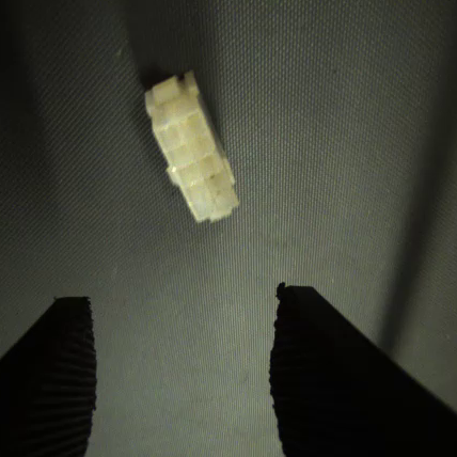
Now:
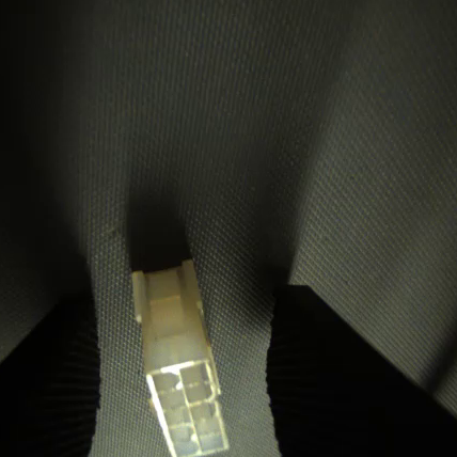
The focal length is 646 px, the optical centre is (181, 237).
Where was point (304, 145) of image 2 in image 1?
out of view
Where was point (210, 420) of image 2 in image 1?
[223, 177]
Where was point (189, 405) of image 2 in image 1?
[202, 163]
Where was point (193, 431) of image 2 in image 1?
[211, 191]
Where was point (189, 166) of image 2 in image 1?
out of view
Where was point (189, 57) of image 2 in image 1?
out of view
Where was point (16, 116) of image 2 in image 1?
out of view
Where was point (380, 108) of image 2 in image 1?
out of view
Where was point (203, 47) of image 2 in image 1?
out of view
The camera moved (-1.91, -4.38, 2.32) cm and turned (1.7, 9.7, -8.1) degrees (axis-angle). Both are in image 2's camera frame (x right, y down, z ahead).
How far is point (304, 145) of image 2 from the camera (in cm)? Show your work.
In image 1: out of view, so can't triangulate
Depth ~ 11.9 cm
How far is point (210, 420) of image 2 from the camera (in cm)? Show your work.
In image 1: (223, 177)
Lens distortion: small
Corrected for the turn = (223, 177) rotated by (-1.7, -9.7, 8.1) degrees = (120, 195)
Disparity in y = 195 - 420 = -225 px
Pixels from centre = 195 - 237 = -42 px
Depth = (focal length * move down - pixels from centre * move ahead) / disparity = (646 * (-4.38) - (-42) * 2.32) / (-225) = (-2829.48 - (-97.44)) / (-225) = -2732.04 / (-225) = 12.1 cm
